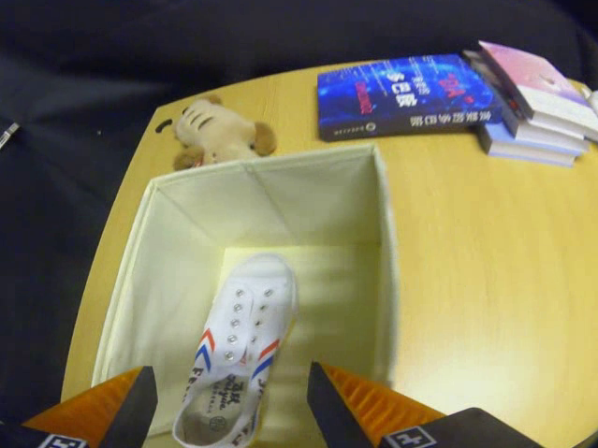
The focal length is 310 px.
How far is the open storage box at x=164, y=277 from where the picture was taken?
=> 26.0 cm
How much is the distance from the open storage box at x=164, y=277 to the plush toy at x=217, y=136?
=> 26.9 cm
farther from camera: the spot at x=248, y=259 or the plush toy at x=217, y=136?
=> the plush toy at x=217, y=136
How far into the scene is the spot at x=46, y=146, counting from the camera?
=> 68.3 cm
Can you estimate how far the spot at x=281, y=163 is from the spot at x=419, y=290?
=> 21.2 cm
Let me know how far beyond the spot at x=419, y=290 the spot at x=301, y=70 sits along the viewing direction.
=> 28.5 cm
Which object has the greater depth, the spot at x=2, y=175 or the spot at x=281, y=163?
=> the spot at x=2, y=175
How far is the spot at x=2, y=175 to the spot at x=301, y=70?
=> 85.8 cm
